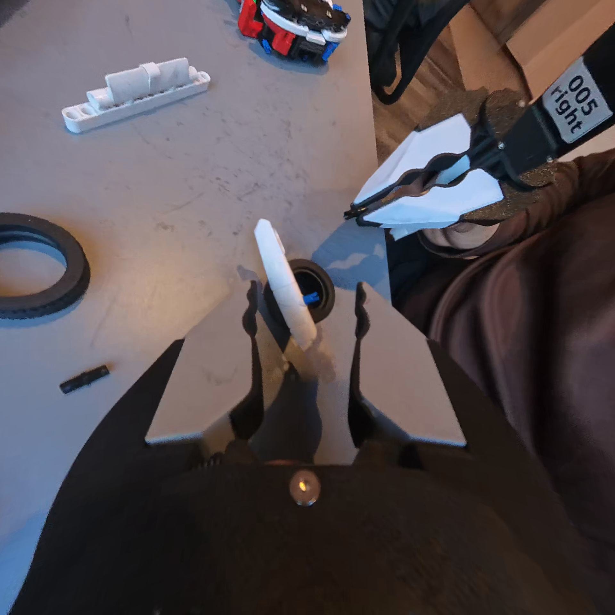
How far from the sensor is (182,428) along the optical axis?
0.210 feet

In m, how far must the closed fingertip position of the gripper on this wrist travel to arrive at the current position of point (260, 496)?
0.116

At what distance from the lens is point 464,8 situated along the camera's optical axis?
3707 mm

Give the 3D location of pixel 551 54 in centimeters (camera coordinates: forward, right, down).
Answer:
(356.8, 337.3, -349.3)

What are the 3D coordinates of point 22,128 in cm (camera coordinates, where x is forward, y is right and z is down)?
(12.6, -13.9, -8.7)

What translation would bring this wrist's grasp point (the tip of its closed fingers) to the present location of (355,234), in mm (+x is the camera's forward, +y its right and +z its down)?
(82, 43, -51)

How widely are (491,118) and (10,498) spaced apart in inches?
12.33

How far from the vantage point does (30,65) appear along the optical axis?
0.442 ft

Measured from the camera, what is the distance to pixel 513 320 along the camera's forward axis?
0.787 feet

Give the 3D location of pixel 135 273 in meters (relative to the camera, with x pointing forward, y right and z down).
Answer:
(0.134, -0.090, -0.018)

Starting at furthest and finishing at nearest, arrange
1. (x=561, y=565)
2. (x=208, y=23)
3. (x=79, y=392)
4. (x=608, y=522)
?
(x=208, y=23)
(x=608, y=522)
(x=79, y=392)
(x=561, y=565)

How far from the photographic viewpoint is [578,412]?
0.194 meters

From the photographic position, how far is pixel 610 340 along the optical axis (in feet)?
0.611

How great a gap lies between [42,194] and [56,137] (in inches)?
1.37

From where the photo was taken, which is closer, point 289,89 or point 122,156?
point 122,156

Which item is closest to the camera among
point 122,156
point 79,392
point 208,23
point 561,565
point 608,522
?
point 561,565

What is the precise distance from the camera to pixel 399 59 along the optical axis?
1.059 meters

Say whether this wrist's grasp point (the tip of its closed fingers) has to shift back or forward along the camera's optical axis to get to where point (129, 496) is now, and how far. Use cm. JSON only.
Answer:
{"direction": "back", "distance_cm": 10.1}

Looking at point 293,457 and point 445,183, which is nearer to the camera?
point 293,457

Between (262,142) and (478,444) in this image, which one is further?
(262,142)

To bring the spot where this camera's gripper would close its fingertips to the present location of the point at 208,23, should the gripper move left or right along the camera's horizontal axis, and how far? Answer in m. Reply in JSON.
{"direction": "left", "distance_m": 0.080}

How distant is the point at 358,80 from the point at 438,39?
409.8cm

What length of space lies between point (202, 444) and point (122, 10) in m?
0.274

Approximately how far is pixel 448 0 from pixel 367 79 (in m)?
0.865

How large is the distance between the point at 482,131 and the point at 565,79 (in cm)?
5.1

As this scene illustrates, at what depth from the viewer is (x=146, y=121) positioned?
16.0cm

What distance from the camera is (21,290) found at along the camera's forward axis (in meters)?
0.110
